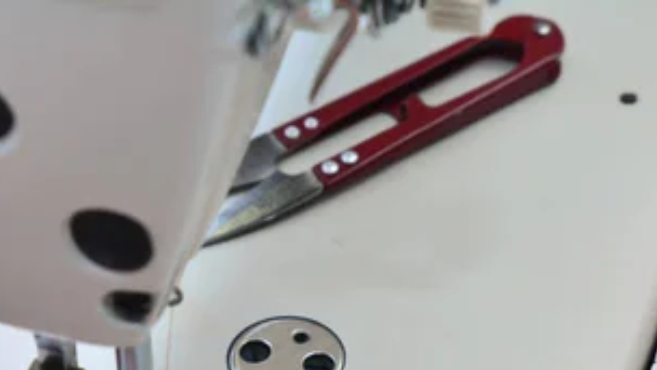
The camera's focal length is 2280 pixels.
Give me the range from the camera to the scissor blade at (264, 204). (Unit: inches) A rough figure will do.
Close to 19 in.
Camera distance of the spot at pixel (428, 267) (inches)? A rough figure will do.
Estimated at 19 in.
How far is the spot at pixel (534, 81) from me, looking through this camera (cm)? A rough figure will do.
Roughly 52 cm.
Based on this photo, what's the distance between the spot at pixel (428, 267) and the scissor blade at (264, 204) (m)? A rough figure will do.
That's roughly 0.04 m.
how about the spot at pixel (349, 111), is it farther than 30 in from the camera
Nope
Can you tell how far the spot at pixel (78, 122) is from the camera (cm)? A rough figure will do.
The camera is 35 cm from the spot at pixel (78, 122).
